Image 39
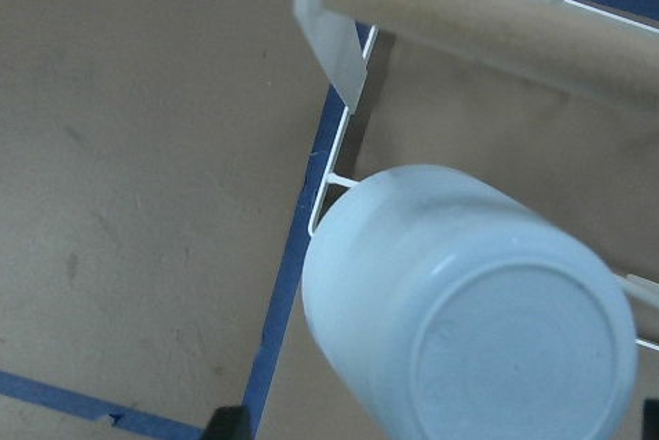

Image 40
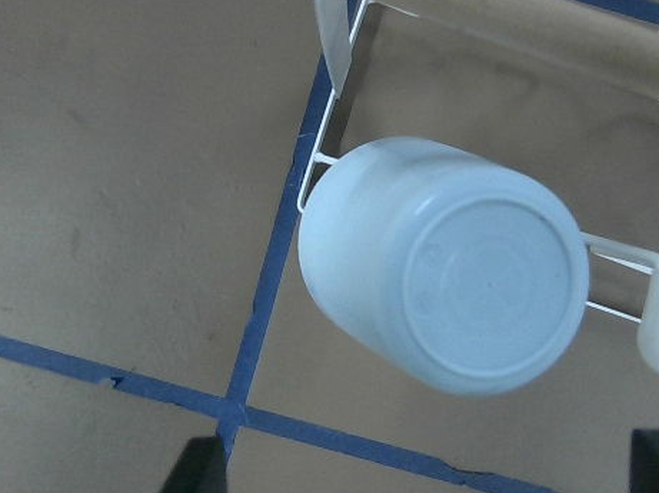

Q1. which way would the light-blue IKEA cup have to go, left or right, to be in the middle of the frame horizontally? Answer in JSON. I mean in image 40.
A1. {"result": "left"}

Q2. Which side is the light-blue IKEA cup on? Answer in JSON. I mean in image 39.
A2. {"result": "right"}

